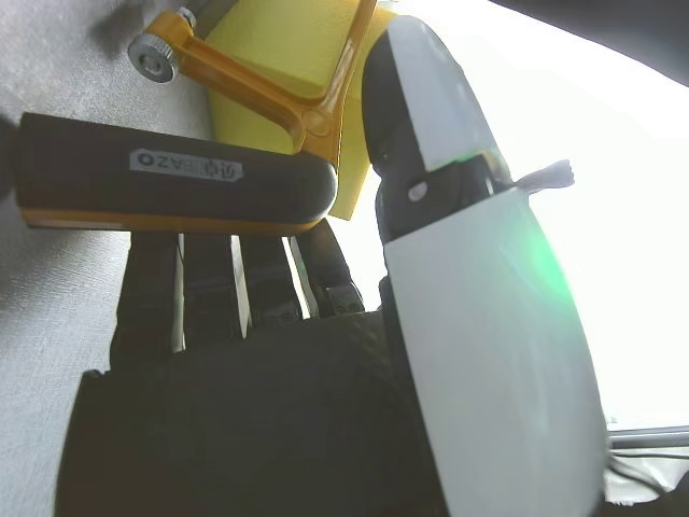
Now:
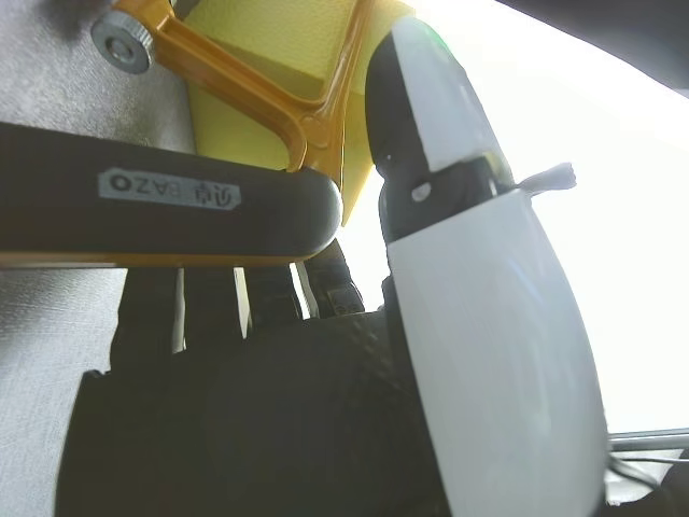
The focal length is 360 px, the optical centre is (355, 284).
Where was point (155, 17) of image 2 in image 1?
[177, 37]
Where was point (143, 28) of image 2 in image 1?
[167, 46]
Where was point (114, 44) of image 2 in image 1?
[146, 60]
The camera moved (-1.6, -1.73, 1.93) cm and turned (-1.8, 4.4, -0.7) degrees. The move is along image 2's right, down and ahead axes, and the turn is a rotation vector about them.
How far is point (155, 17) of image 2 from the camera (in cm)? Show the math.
In image 1: (177, 37)
Lens distortion: too large to triangulate
Depth ≈ 9.8 cm
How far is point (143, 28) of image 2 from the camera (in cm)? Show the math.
In image 1: (167, 46)
Lens distortion: too large to triangulate
Depth ≈ 9.4 cm
